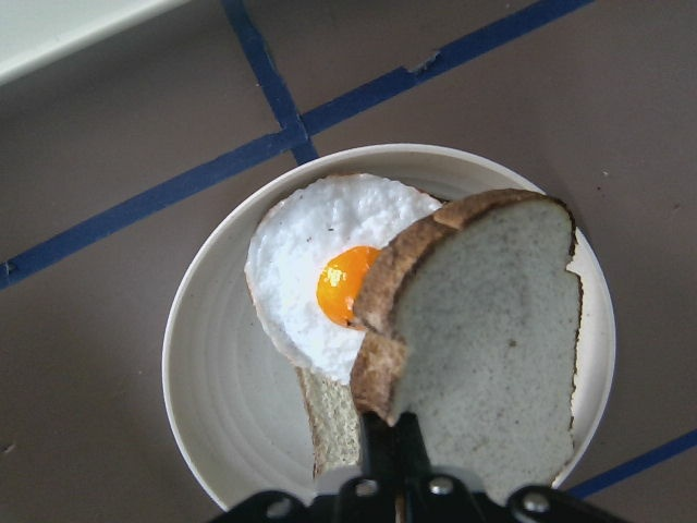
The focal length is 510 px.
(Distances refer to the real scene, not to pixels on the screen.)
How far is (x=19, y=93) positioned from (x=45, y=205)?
4.6 cm

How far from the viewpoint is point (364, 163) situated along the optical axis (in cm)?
20.5

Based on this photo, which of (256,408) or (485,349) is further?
(256,408)

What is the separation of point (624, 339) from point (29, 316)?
0.933 feet

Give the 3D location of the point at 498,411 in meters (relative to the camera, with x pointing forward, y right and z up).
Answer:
(0.166, 0.048, -0.049)

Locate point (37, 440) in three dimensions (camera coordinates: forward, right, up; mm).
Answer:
(242, -151, -86)

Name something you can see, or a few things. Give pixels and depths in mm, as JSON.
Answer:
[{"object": "fried egg", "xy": [328, 274], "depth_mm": 203}, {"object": "round cream plate", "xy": [208, 381], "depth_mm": 230}, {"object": "bread", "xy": [490, 339], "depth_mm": 157}]

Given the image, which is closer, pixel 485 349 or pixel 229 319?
pixel 485 349

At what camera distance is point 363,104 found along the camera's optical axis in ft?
0.72

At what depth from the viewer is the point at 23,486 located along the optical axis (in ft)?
0.81

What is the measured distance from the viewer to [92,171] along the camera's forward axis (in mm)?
215

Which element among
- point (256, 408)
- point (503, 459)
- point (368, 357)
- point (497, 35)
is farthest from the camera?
point (256, 408)

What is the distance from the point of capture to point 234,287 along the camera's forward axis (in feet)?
0.74

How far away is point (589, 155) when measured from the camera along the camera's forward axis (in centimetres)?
23.2

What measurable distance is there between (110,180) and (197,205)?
3.7cm

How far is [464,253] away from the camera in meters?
0.14

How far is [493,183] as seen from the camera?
0.690ft

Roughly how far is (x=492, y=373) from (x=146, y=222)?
157 millimetres
